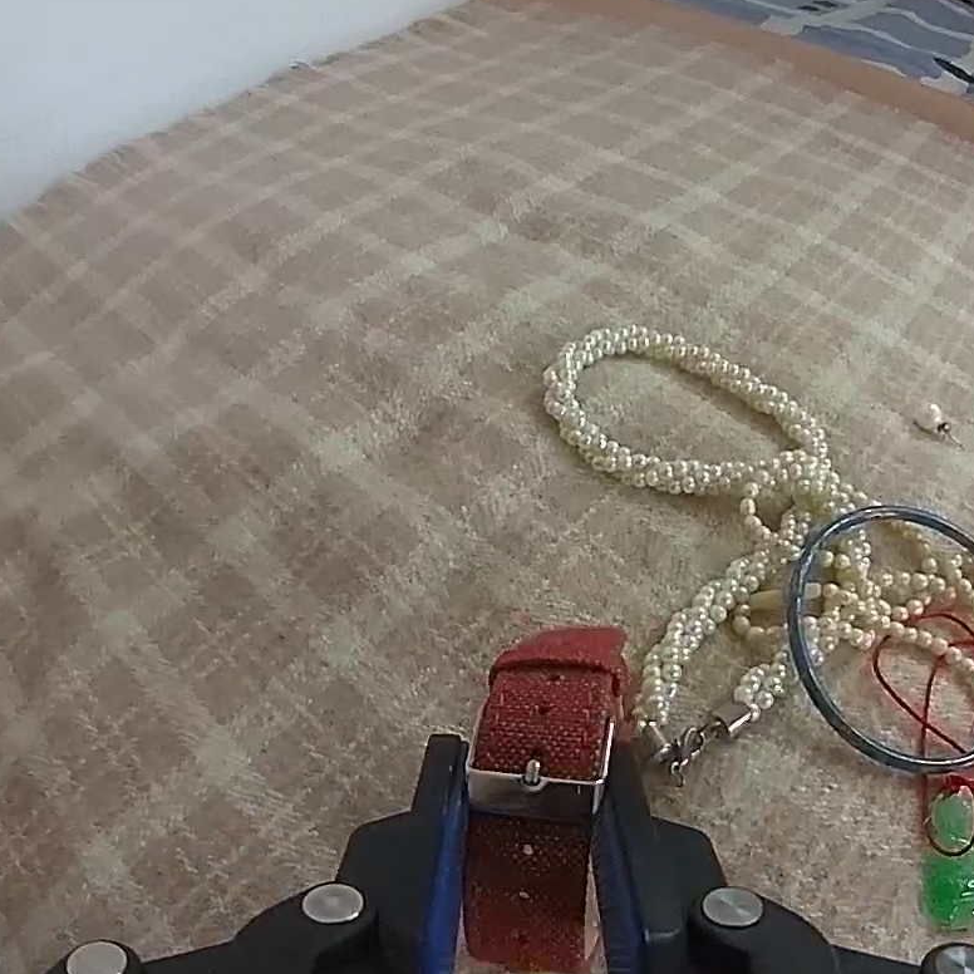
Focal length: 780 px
Up or down: where is the red-strapped watch in the image relative to the green pendant?
Options: down | up

up

Does the red-strapped watch span more than 2 in in width?
Options: Yes | No

No

Which side of the image would the red-strapped watch move toward on its way to the green pendant, the left or the right?
Options: right | left

right

